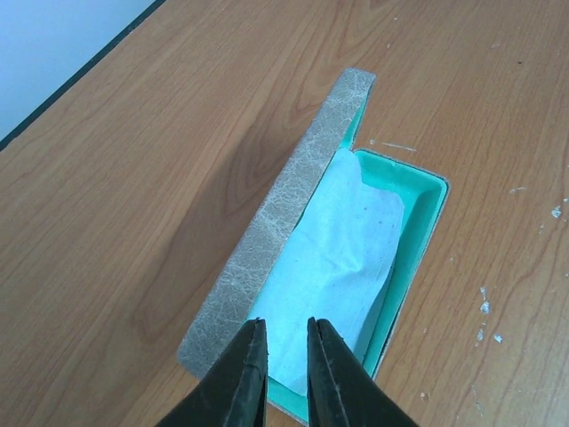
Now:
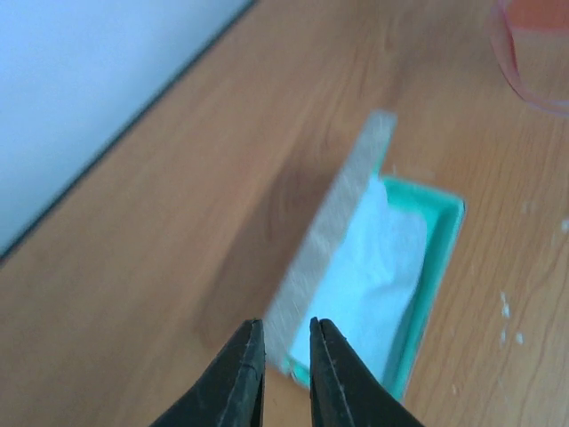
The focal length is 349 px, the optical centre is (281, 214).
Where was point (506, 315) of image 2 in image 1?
[485, 311]
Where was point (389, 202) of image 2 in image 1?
[363, 178]
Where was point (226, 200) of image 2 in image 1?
[178, 170]
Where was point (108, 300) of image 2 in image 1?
[32, 282]
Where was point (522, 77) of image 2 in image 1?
[519, 45]
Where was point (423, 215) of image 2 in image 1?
[400, 196]
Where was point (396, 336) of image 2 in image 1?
[361, 333]
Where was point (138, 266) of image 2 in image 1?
[70, 243]
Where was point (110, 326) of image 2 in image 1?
[33, 312]
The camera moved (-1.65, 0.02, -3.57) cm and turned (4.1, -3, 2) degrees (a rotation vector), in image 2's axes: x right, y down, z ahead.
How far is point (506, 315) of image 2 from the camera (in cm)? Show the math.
Match in image 1: (485, 311)
Lens distortion: small
Without the rotation = (485, 311) rotated by (-4.1, 3, -2) degrees = (519, 334)
Parallax in y = 334 − 315 = 19 px
Pixels from centre = 334 − 214 = 120 px
Depth = (focal length × move down − pixels from centre × move ahead) ÷ parallax = (349 × 0.02 − 120 × (-3.57)) ÷ 19 = (6.98 − (-428.4)) ÷ 19 = 435.38 ÷ 19 = 22.9 cm
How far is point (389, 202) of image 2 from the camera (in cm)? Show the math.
Match in image 1: (363, 178)
Lens distortion: small
Without the rotation = (363, 178) rotated by (-4.1, 3, -2) degrees = (381, 200)
Parallax in x = 381 − 389 = -8 px, too small to triangulate
Depth by eye ≈ 27.0 cm
